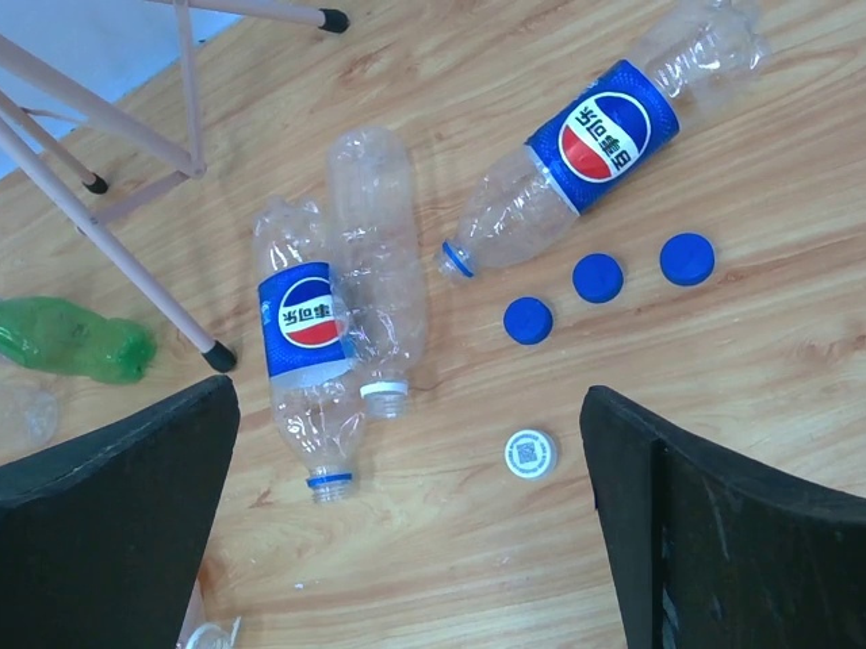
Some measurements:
Q1. The white cap at (529, 452) is the destination. Which way should the blue-labelled bottle at (661, 93) be pushed: left or right?
A1. left

Q2. To land on the green bottle at (46, 334), should the blue-labelled bottle at (661, 93) move up or down on screen?
A2. down

Q3. On the screen, which way vertically is the green bottle at (46, 334) from the white cap at (529, 452)? Up or down?
A3. up

